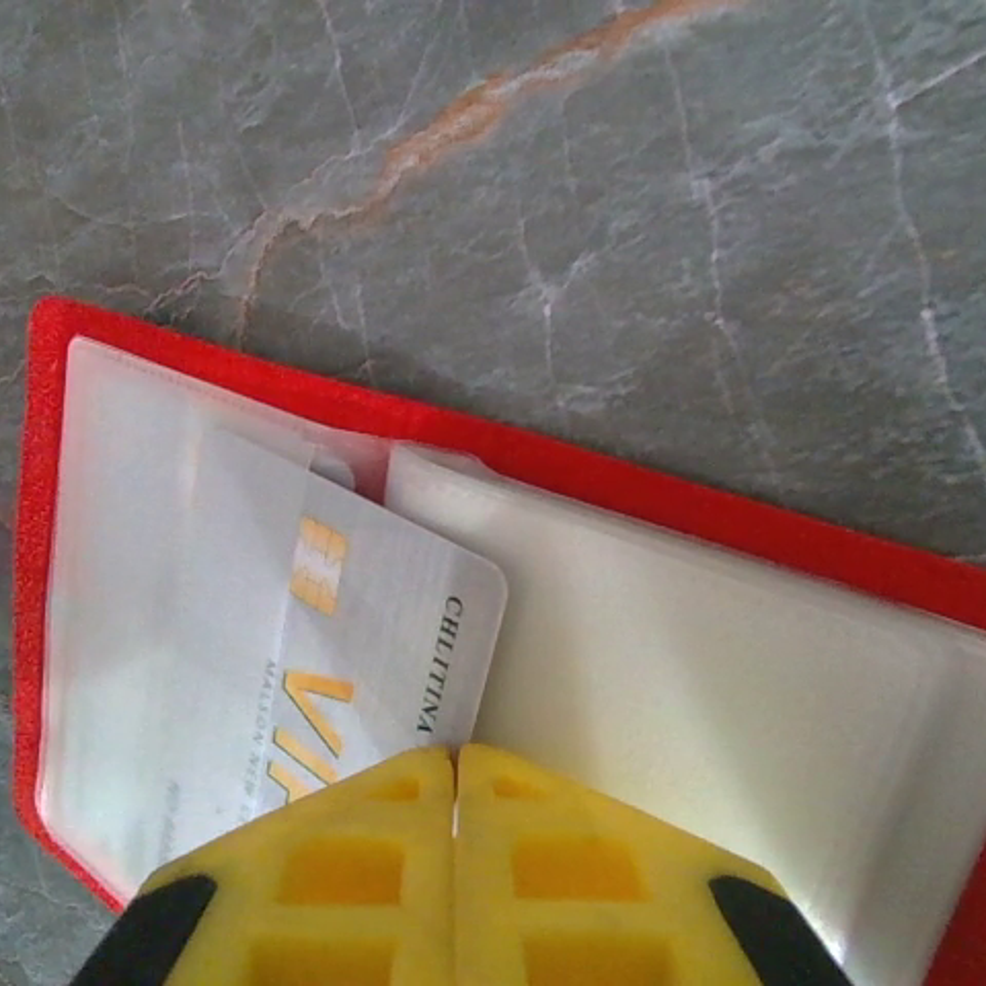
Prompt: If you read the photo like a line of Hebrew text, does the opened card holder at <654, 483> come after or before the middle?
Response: Before

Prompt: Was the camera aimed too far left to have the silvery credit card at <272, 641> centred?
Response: No

